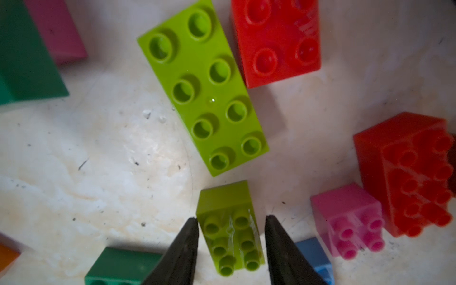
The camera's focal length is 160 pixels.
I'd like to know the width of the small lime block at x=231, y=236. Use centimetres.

My estimate is 2.9 centimetres.

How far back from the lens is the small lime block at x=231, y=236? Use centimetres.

9.1 centimetres.

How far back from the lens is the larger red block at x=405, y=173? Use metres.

Close to 0.084 metres.

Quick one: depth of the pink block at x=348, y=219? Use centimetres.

The depth is 9.2 centimetres.

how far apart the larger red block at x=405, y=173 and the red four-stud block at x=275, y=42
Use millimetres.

It's about 93 millimetres.

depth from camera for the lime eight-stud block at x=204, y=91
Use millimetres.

Its depth is about 67 millimetres.

